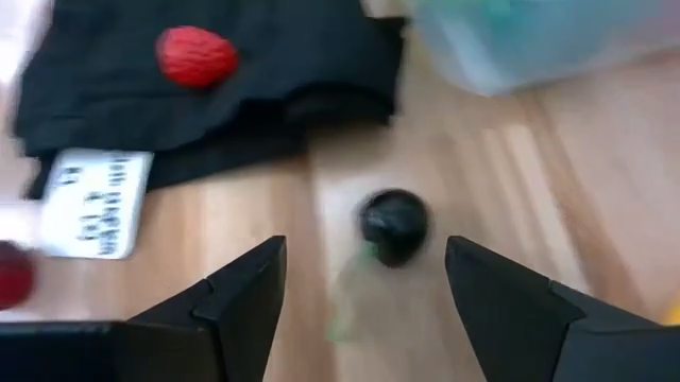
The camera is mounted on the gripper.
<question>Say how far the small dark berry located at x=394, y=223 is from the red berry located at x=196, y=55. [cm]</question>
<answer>10.0</answer>
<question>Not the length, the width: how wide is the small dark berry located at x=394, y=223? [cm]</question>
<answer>2.2</answer>
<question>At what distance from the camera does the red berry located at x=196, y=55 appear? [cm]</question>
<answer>13.4</answer>
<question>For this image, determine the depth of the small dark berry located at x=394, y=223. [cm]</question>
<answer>11.0</answer>
